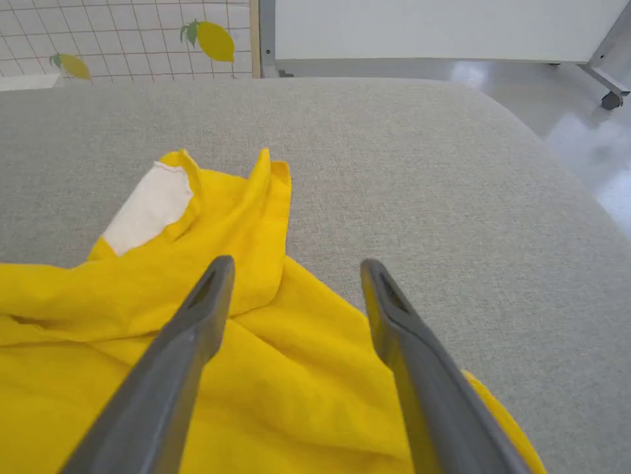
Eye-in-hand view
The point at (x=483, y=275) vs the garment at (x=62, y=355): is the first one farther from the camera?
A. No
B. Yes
B. Yes
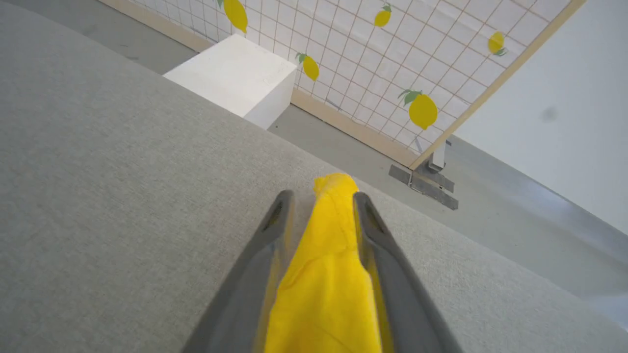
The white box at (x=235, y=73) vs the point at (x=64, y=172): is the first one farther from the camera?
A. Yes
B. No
A. Yes
